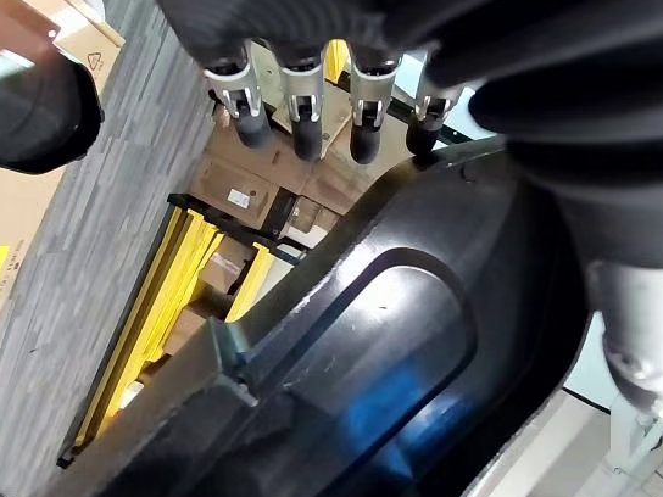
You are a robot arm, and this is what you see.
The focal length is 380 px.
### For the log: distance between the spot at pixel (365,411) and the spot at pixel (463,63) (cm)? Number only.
16.7

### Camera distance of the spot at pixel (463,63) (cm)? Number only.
7.4

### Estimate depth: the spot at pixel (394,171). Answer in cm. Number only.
16.8

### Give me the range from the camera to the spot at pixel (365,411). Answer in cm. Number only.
19.2

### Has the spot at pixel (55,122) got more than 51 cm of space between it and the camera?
no

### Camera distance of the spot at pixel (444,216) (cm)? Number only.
17.8

